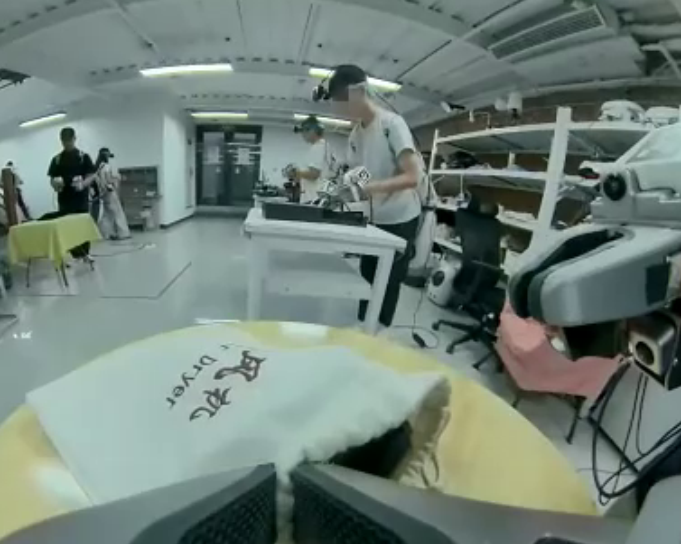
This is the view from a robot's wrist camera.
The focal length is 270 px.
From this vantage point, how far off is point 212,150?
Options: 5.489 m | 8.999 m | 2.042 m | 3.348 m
5.489 m
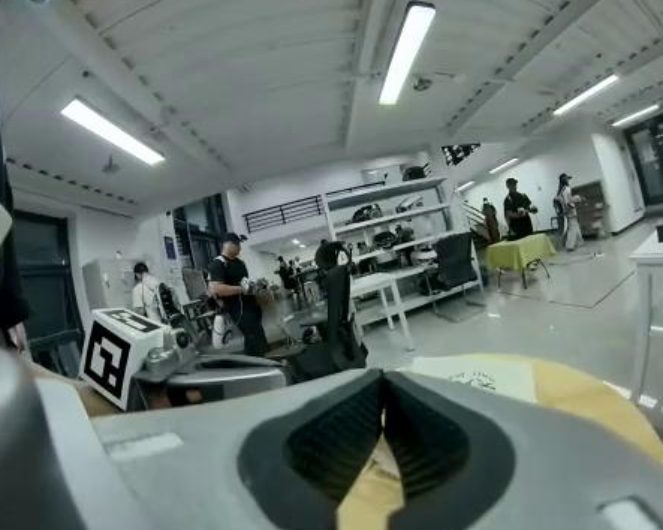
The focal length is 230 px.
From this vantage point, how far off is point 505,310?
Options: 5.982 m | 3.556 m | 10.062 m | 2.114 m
2.114 m
